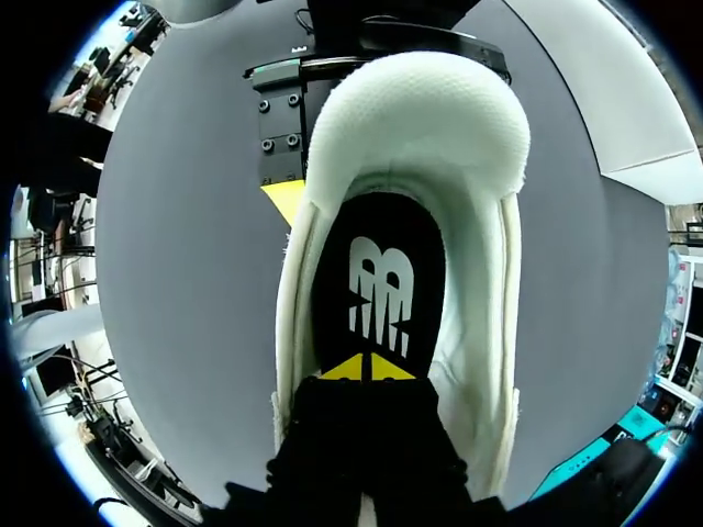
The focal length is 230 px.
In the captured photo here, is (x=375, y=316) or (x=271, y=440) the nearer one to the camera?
(x=375, y=316)

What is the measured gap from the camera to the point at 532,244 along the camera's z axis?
0.455 ft

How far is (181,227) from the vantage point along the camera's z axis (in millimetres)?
149

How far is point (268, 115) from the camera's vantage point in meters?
0.080

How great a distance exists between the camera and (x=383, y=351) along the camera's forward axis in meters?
0.111

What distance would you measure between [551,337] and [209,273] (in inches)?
11.24

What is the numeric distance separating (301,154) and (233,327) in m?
0.137

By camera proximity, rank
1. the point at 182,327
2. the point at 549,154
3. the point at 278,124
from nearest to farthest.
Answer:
the point at 278,124 → the point at 549,154 → the point at 182,327

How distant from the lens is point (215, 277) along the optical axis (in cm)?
15.0

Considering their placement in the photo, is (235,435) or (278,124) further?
(235,435)

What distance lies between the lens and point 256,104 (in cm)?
13.9

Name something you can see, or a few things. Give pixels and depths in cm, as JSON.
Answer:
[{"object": "black insole", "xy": [379, 275], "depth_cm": 10.5}]

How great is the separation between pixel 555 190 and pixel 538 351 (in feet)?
0.440

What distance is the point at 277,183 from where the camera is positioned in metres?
0.089

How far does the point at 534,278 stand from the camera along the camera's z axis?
0.140m

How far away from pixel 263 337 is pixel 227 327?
0.033m

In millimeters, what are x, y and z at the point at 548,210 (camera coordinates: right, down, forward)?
(142, -47, 136)

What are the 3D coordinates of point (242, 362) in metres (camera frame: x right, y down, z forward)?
(-0.101, 0.074, 0.155)
